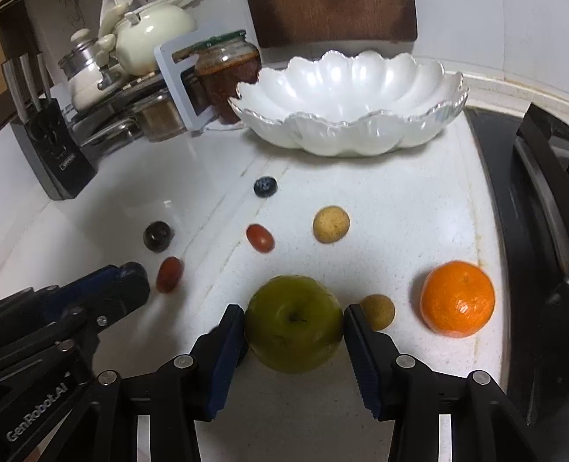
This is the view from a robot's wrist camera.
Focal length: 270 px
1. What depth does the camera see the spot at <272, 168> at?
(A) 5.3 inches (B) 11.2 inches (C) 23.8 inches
B
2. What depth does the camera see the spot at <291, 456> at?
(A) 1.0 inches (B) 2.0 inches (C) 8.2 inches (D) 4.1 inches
D
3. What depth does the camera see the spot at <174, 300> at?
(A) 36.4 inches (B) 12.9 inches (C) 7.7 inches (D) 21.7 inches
C
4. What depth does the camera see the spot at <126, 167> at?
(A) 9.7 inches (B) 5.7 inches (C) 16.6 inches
C
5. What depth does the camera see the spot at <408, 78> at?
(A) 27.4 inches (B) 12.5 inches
B
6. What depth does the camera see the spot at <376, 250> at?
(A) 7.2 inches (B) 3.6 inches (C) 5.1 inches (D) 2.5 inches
A
